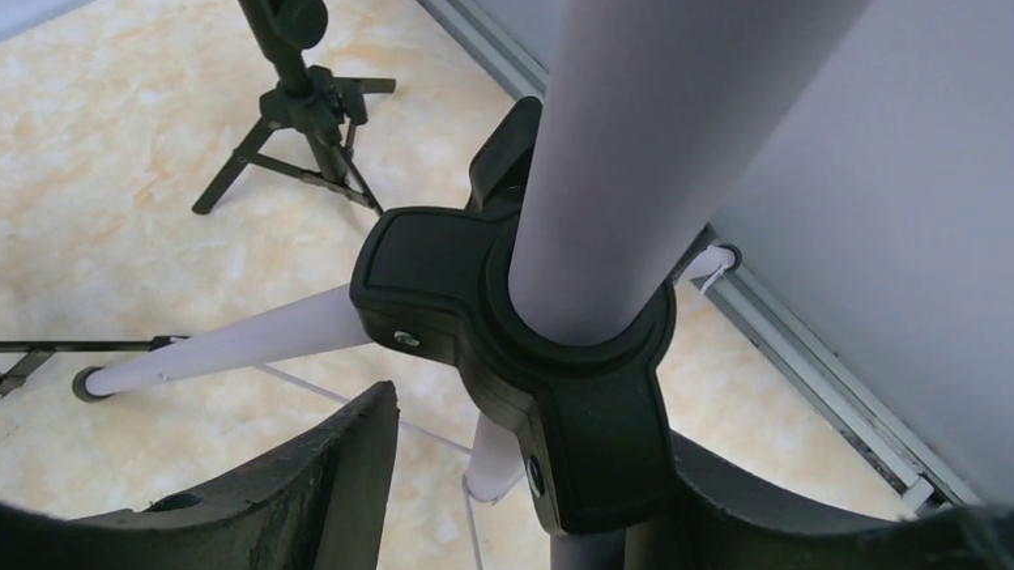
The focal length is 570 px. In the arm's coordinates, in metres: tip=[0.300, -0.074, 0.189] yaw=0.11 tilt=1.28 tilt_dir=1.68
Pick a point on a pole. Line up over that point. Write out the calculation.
Pole: pixel (681, 72)
Going straight down, the gripper lands at: (492, 393)
Offset right in the picture: about 0.016 m
Offset up in the picture: about -0.007 m (measured parallel to the ground, though from here the point appears above the landing spot)
Picture right, in the arm's axes = (cos(yaw), sin(yaw)) = (cos(0.11), sin(0.11)) = (0.994, 0.110)
Picture up, in the arm's axes = (-sin(yaw), cos(yaw)) = (-0.110, 0.994)
Move = offset right * picture right + offset up * picture up = 0.016 * (0.994, 0.110) + (-0.007) * (-0.110, 0.994) = (0.017, -0.005) m
New position = tip + move = (0.300, -0.074) + (0.017, -0.005) = (0.317, -0.079) m
Length of the move = sqrt(0.017^2 + (-0.005)^2) = 0.018 m
Lined up already (within 0.02 m)? 0.018 < 0.02, so yes
